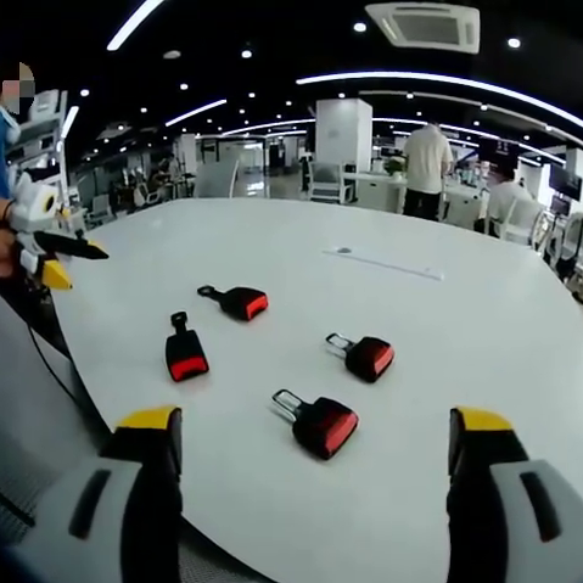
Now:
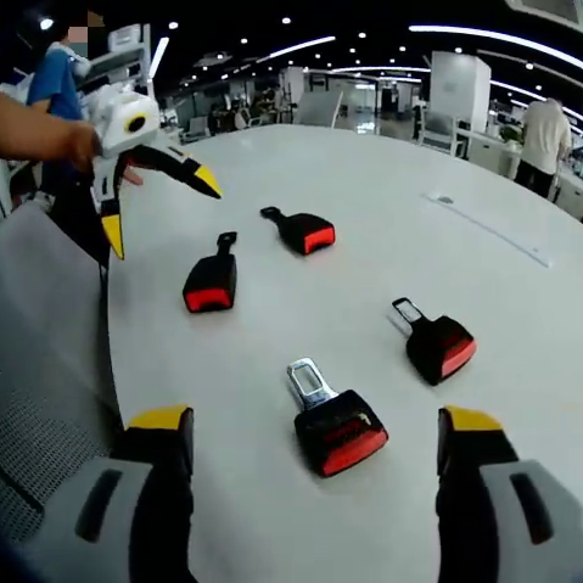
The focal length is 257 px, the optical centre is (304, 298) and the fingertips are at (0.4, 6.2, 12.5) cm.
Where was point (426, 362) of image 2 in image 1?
[363, 370]
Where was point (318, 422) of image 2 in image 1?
[309, 420]
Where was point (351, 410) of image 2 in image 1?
[327, 407]
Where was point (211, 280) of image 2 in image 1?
[187, 351]
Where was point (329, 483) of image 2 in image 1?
[330, 461]
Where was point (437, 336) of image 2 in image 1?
[364, 350]
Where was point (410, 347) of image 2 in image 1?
[348, 364]
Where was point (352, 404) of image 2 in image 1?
[327, 405]
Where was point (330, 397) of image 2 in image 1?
[310, 405]
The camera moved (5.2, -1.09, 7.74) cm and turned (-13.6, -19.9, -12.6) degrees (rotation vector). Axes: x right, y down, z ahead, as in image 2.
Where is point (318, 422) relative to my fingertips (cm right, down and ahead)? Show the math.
Match in image 1: (309, 420)
Lens distortion: too large to triangulate
Estimated depth ≈ 14.3 cm
Right of the camera ≈ 0.8 cm
Down from the camera ≈ 7.6 cm
Offset = (right, down, depth) - fingertips = (0.8, 7.6, 14.3) - (0.4, 6.2, 12.5) = (0.4, 1.4, 1.8) cm
Between the fingers? no
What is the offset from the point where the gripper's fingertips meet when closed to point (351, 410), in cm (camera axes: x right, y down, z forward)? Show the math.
Match in image 1: (327, 407)
Lens distortion: small
Corrected for the turn = (327, 407) rotated by (13.6, 19.9, 12.6) degrees = (399, 358)
Shift in y = 358 - 410 = -52 px
Pixels from centre = 358 - 298 = 60 px
Depth = (focal length * move down - pixels from centre * move ahead) / shift = (257 * (-1.09) - 60 * 7.74) / (-52) = (-280.13 - 464.4) / (-52) = -744.53 / (-52) = 14.3 cm
Right of the camera ≈ 2.8 cm
Down from the camera ≈ 6.8 cm
Offset = (right, down, depth) - fingertips = (2.8, 6.8, 14.3) - (0.4, 6.2, 12.5) = (2.4, 0.6, 1.8) cm
Between the fingers? no
